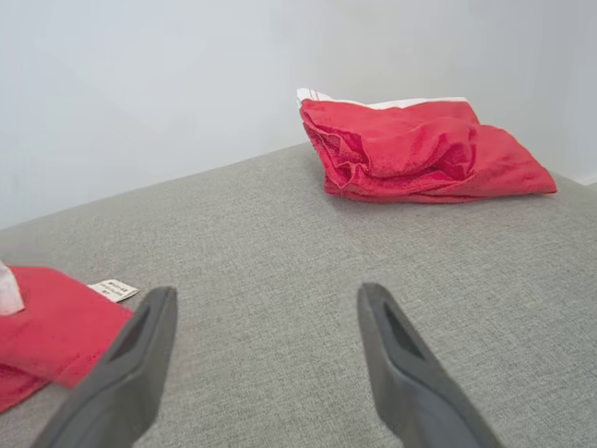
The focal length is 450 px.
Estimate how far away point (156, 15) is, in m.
0.534
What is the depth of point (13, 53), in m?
0.512
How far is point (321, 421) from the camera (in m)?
0.193
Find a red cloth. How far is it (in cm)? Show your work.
Pixel: (403, 153)
Edge pixels: (316, 150), (529, 152)
Size in pixels = sqrt((529 - 316)^2 + (152 - 150)^2) = 213 px
Physical size ≈ 15.5 cm
Depth = focal length * physical size / size in pixels = 450 * 15.5 / 213 = 32.7 cm
